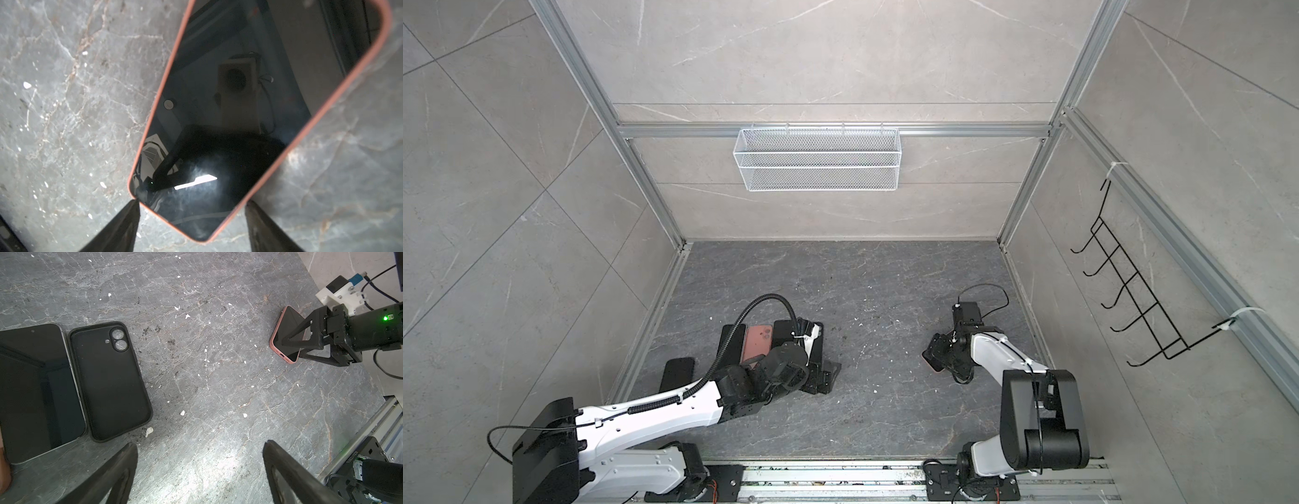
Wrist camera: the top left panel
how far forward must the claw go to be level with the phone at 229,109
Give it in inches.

I'd say 0.6 in.

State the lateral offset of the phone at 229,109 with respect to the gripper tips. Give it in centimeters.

Should be 2.2 cm to the right.

